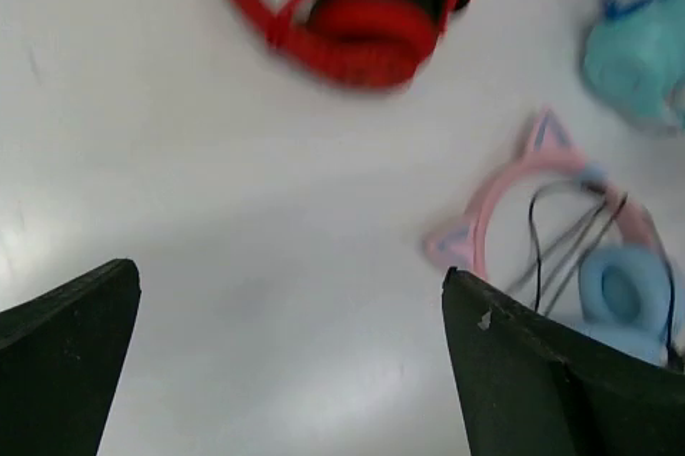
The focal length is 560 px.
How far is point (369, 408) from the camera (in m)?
0.415
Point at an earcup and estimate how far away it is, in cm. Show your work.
Position in the image: (627, 290)
Edge pixels: (623, 326), (646, 248)
Apparent size = √((646 - 623)² + (326 - 248)²) = 81 px
Actual size ≈ 7.2 cm
Distance = focal length × actual size / apparent size = 560 × 7.2 / 81 = 49.8 cm
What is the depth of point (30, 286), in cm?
33.6
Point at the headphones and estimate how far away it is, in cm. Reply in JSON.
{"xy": [375, 23], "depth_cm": 36.0}
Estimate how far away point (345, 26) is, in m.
0.365
